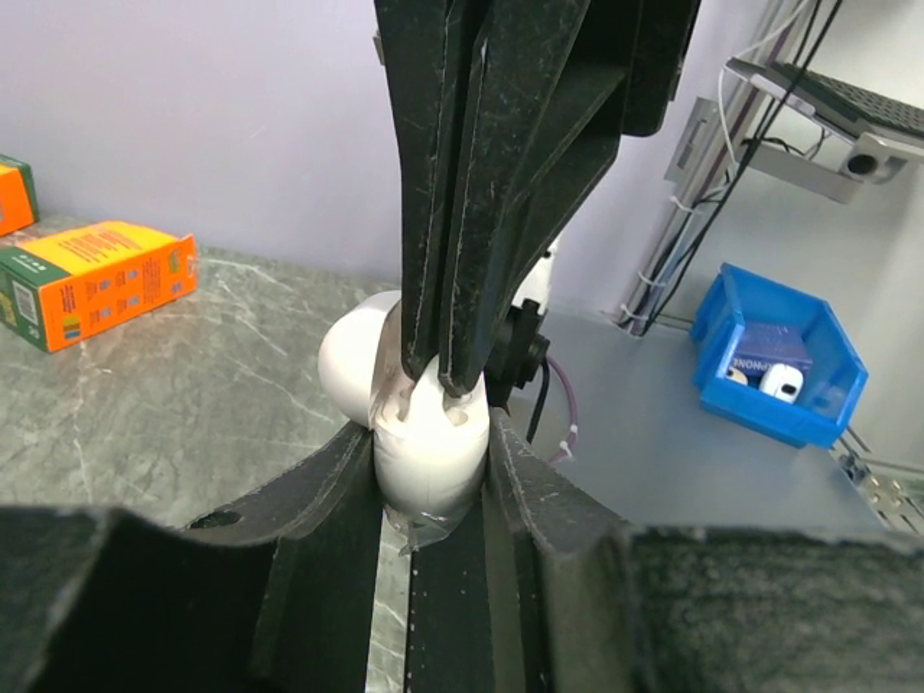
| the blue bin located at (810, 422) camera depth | 63.4 cm. |
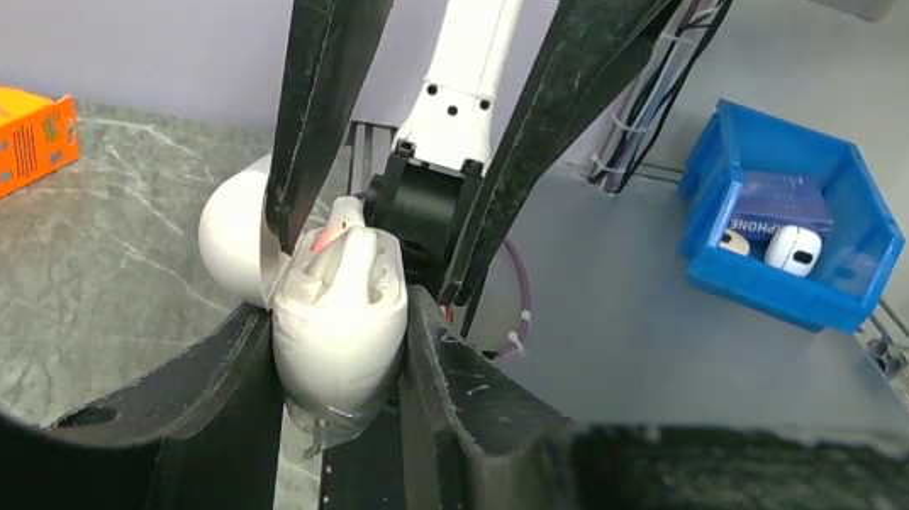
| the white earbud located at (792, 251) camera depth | 67.0 cm. |
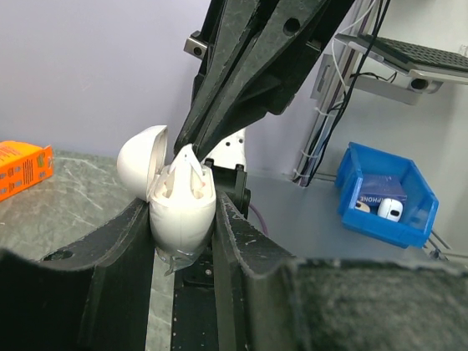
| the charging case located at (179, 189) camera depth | 11.3 cm. |
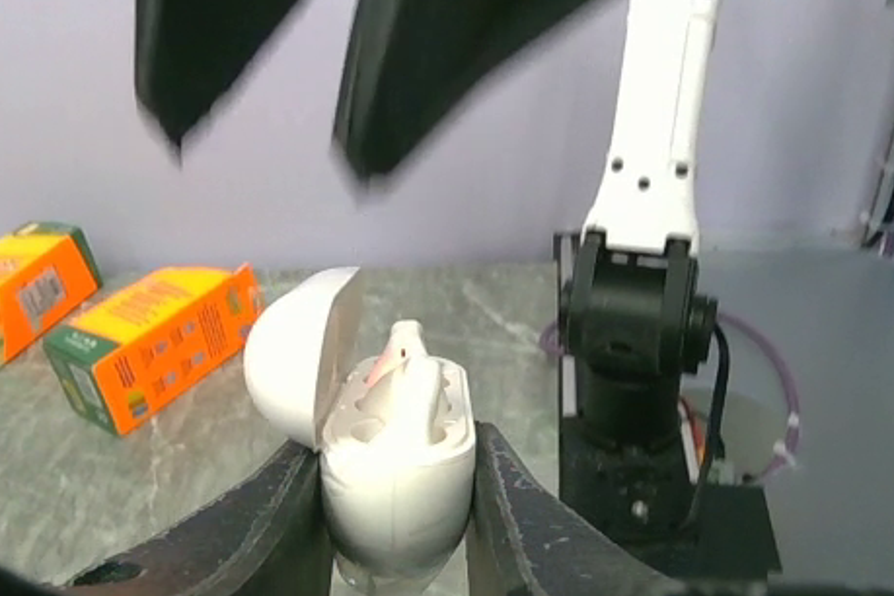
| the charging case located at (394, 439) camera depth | 11.3 cm. |
